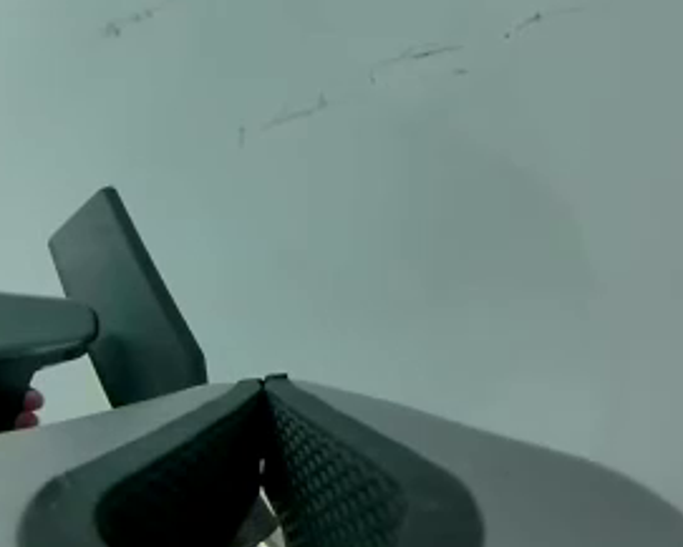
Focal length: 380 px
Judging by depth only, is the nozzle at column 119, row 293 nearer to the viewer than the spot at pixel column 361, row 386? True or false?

True.

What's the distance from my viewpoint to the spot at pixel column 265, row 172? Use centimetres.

34.7 centimetres.

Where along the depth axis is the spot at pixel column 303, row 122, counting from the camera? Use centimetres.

32.9 centimetres.

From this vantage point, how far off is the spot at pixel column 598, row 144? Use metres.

0.335 metres.

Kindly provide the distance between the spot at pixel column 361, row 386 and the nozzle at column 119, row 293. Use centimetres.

29.8 centimetres.

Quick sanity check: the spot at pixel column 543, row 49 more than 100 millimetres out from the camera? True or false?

True.

